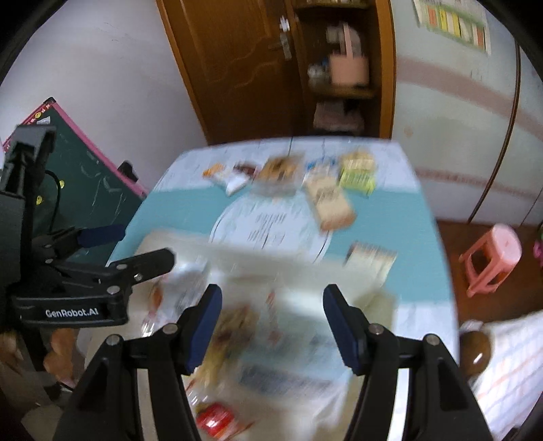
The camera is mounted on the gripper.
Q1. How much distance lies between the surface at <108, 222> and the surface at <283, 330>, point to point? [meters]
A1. 0.715 meters

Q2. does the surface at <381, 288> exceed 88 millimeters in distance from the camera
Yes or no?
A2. Yes

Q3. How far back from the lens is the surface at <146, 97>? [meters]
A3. 0.884 meters

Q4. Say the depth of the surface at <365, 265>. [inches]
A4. 9.8 inches

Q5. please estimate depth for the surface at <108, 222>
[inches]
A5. 22.4 inches

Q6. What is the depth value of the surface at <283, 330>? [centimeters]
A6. 19.8 centimeters

